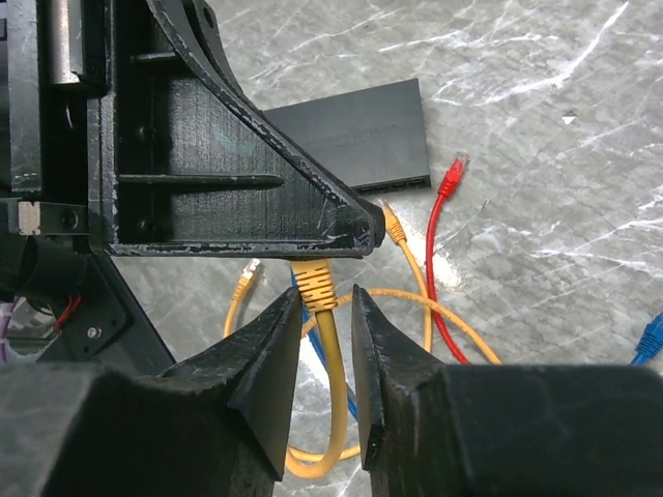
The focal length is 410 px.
Can you tell how far point <307, 225> is from the camera in inches? around 5.2 in
which one is more distant point <342, 200> or point <434, 21> point <434, 21>
Of the two, point <145, 479> and point <537, 291>, which one is farther back? point <537, 291>
Estimate the camera's range to point <190, 224>. In inches, please. around 5.4 in
